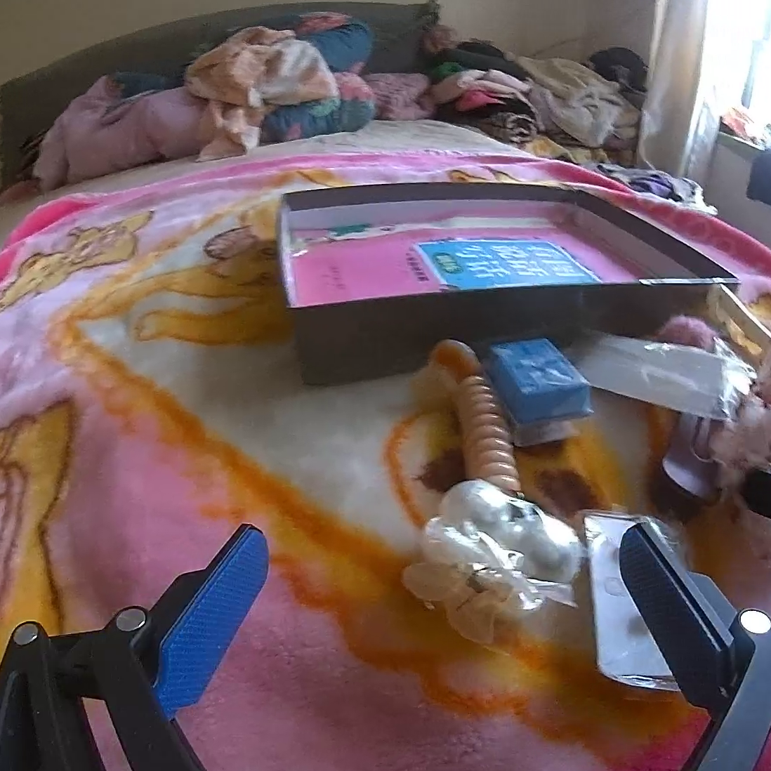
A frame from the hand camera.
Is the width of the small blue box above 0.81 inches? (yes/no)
yes
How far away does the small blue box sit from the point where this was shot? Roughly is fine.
about 6 inches
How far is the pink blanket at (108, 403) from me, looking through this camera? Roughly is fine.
about 6 inches
